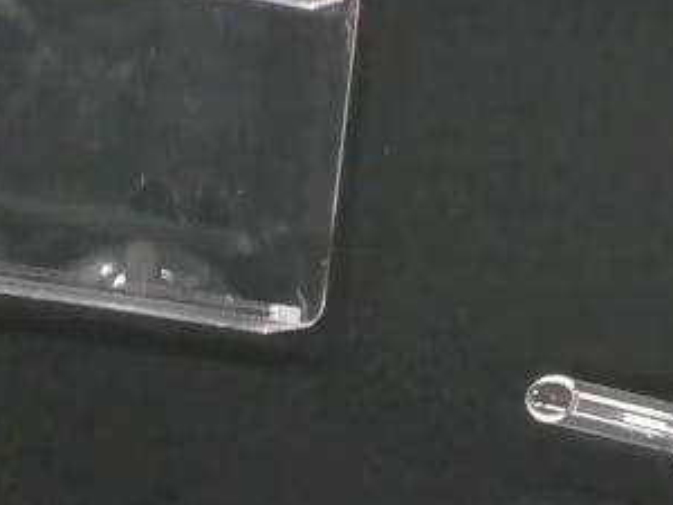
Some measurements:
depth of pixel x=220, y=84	349 millimeters
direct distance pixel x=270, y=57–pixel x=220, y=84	16 millimeters
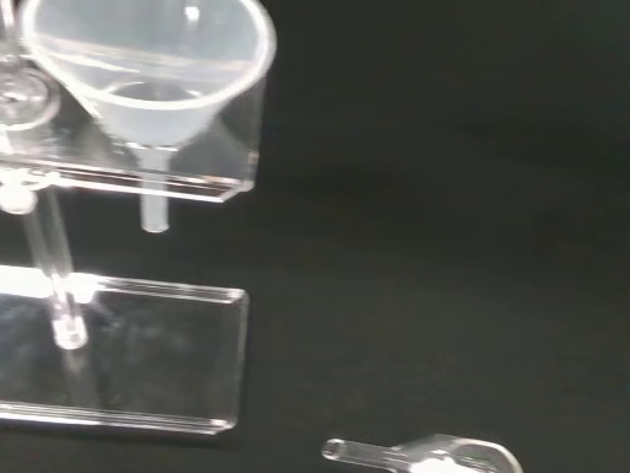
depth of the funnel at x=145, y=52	314 millimeters
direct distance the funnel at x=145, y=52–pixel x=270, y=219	229 millimeters
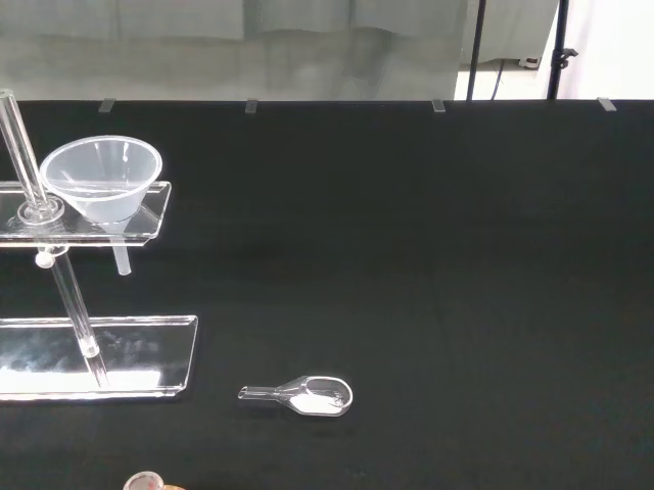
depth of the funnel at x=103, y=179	523 millimeters
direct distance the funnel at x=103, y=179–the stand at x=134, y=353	199 millimeters
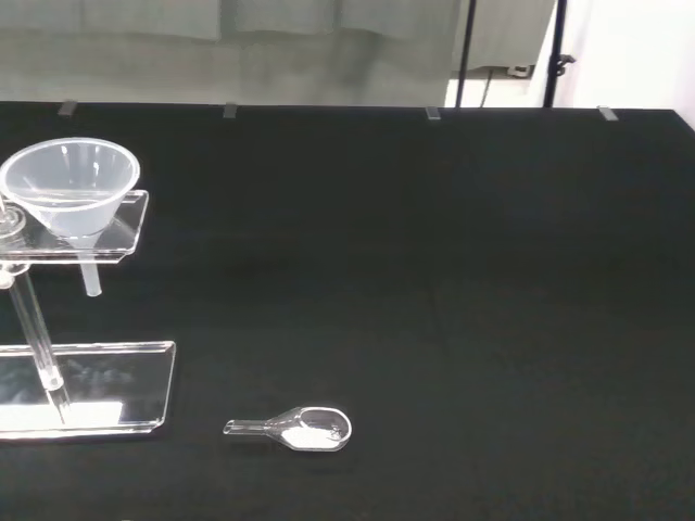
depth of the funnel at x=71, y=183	489 millimeters
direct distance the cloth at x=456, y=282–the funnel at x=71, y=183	415 millimeters
